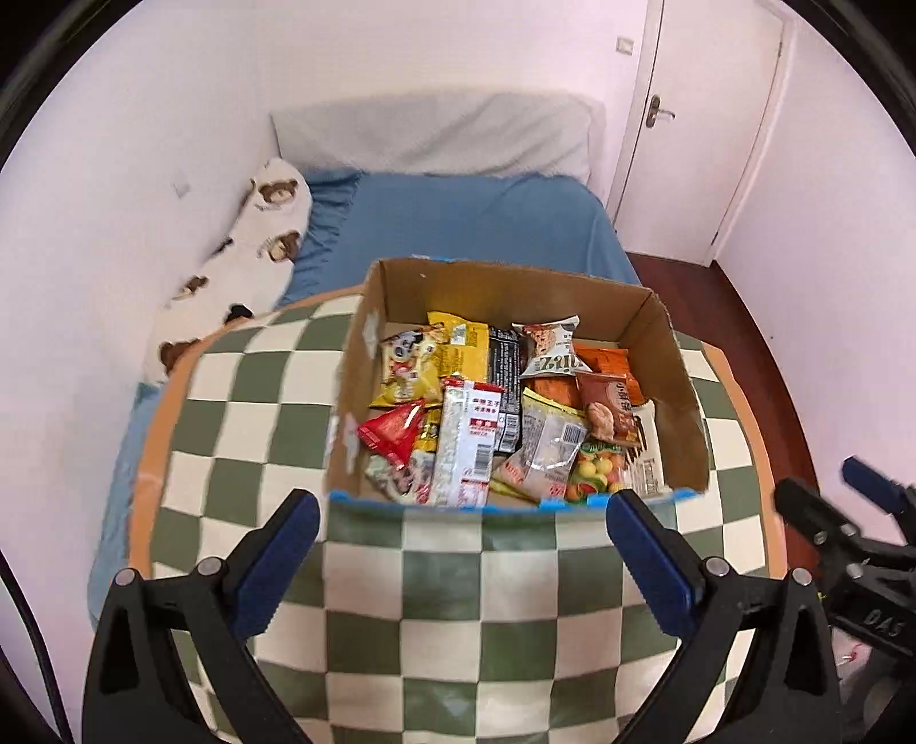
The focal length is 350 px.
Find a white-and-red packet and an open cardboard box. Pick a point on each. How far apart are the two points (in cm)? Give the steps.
White-and-red packet: at (469, 444), depth ≈ 33.3 cm
Open cardboard box: at (678, 395), depth ≈ 32.2 cm
Difference across the image ≈ 22.6 cm
Depth difference = 33.3 − 32.2 = 1.1 cm
Distance = √(difference across the image² + depth difference²) = √(22.6² + 1.1²) = 22.6 cm
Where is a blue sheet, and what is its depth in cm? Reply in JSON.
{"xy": [469, 224], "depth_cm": 115.2}
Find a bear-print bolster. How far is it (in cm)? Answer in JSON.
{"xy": [240, 258], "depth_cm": 94.2}
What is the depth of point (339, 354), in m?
0.399
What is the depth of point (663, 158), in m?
1.283
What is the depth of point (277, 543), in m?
0.079
